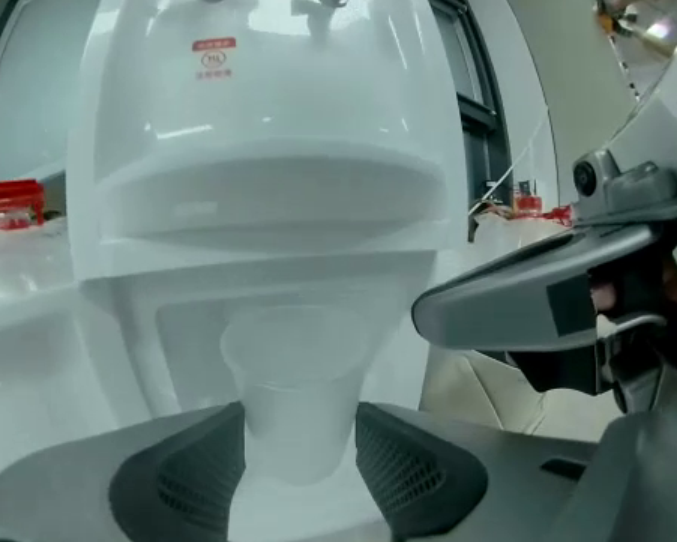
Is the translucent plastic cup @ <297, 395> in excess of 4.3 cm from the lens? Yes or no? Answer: Yes
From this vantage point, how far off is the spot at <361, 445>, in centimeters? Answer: That's 8.7 cm.
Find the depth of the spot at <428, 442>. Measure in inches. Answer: The depth is 2.1 in.
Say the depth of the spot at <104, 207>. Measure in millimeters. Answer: Roughly 89 mm.
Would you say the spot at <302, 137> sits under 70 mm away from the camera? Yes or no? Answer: No
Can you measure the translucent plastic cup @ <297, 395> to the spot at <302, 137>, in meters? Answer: They're about 0.156 m apart.
